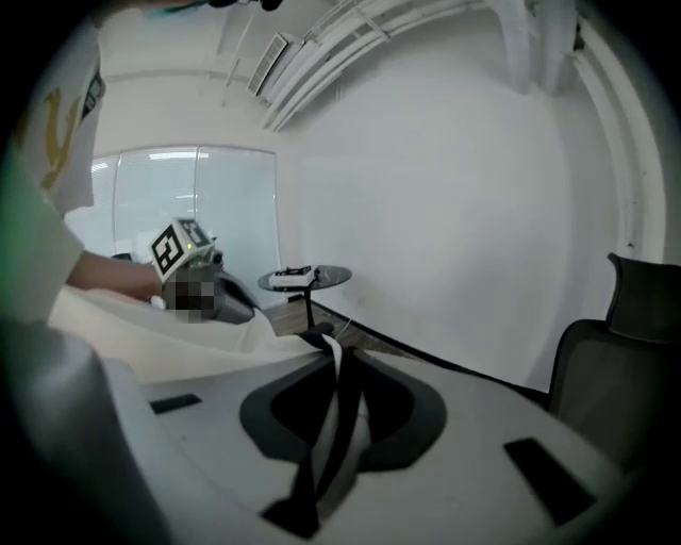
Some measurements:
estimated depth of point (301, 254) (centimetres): 237.7
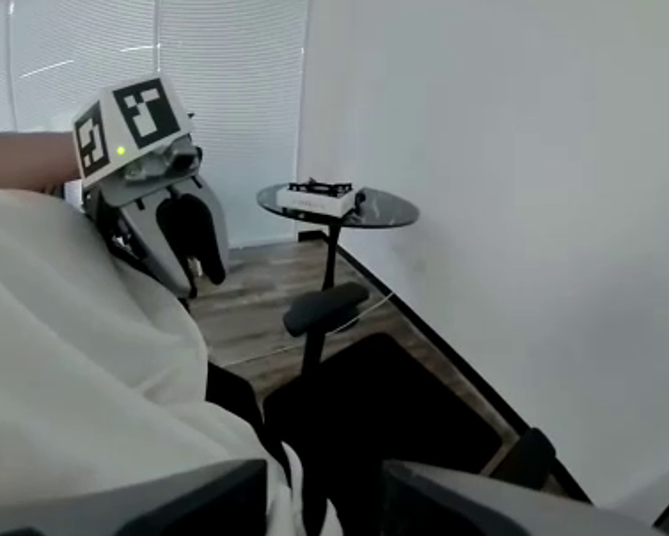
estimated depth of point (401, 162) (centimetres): 166.1
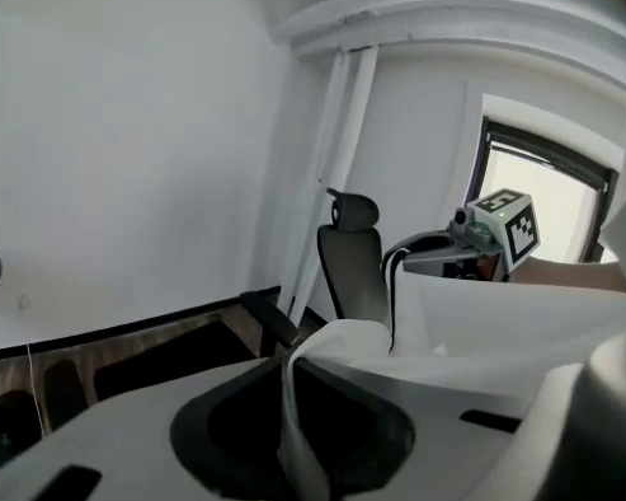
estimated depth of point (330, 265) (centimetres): 65.5
